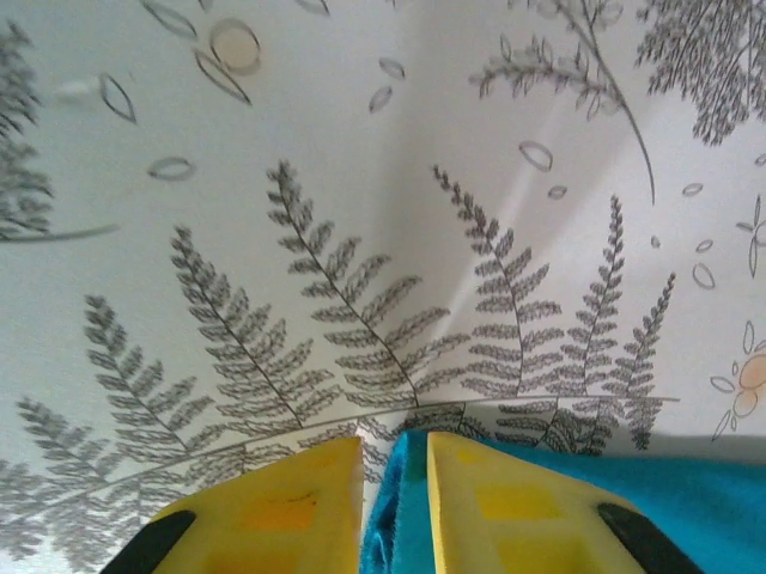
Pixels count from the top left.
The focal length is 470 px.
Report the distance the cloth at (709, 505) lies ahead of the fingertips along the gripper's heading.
approximately 0.8 in
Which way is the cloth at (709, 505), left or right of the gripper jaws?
right
